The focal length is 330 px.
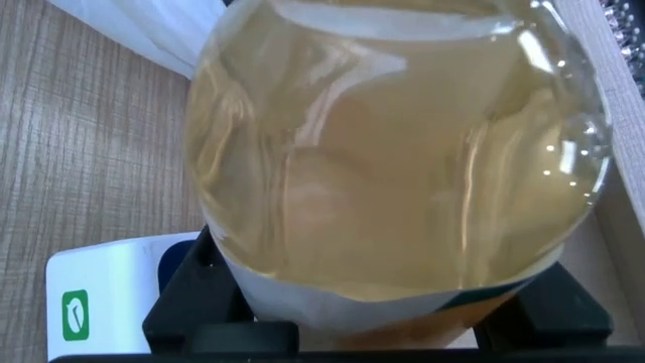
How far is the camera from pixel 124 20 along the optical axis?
17.6 centimetres

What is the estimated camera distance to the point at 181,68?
0.21 meters

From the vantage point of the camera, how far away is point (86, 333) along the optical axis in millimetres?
123

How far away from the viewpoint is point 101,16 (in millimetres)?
171

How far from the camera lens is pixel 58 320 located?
0.13 m

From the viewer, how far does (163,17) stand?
180 millimetres

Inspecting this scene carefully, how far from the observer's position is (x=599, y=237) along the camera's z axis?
1.036ft

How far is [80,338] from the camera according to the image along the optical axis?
0.12m
